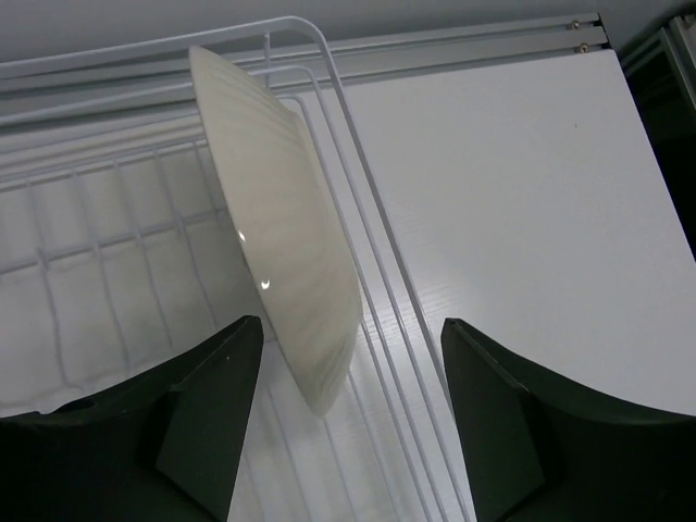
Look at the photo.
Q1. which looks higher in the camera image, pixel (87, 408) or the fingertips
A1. The fingertips are higher in the camera image.

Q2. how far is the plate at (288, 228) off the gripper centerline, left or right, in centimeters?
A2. Best guess: 2.2 cm to the left.

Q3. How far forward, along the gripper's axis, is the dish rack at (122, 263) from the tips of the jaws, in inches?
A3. 5.5 in forward.

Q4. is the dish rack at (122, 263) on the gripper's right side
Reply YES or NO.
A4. NO.

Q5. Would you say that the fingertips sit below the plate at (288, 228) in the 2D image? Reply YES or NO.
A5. YES.

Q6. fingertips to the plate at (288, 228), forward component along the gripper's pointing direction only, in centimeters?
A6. The plate at (288, 228) is 3.5 cm ahead.

